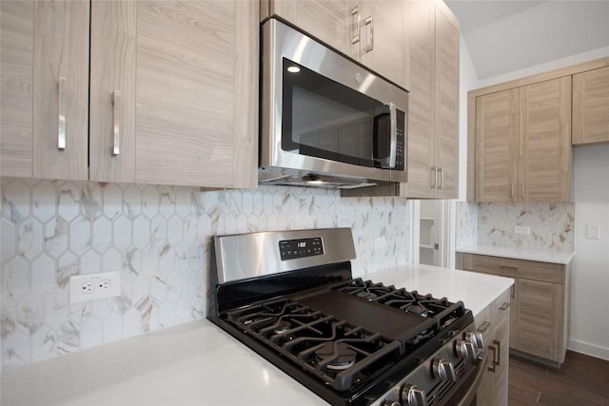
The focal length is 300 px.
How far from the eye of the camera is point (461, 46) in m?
3.00

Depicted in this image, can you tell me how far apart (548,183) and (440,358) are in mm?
2549

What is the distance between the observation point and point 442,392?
3.02ft

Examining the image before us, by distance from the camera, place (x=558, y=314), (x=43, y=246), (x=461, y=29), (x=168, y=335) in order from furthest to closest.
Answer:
(x=461, y=29) → (x=558, y=314) → (x=168, y=335) → (x=43, y=246)

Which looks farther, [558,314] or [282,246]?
[558,314]

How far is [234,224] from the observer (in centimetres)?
117

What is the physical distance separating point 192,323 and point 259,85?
0.81 metres

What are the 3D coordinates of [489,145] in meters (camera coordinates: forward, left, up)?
(3.02, -1.85, 0.58)

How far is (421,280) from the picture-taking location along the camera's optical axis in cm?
169

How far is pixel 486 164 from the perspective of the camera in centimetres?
303

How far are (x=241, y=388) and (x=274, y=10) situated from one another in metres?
0.99

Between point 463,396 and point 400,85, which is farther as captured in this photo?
point 400,85

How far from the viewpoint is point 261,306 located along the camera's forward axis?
3.71 feet

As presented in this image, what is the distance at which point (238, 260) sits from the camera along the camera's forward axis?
110 centimetres

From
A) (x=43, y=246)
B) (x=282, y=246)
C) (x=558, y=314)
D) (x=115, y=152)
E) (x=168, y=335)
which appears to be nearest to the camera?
(x=115, y=152)

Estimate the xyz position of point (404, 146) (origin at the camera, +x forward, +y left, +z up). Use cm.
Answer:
(139, -46, 26)

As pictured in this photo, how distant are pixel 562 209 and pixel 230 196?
3198mm

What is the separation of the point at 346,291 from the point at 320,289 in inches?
4.8

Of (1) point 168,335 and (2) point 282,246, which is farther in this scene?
(2) point 282,246

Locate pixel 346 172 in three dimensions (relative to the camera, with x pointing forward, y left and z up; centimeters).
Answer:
(107, -15, 11)

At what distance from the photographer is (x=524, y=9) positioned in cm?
260

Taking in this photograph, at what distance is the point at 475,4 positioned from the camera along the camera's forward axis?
8.28 ft

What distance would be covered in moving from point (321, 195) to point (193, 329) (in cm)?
83
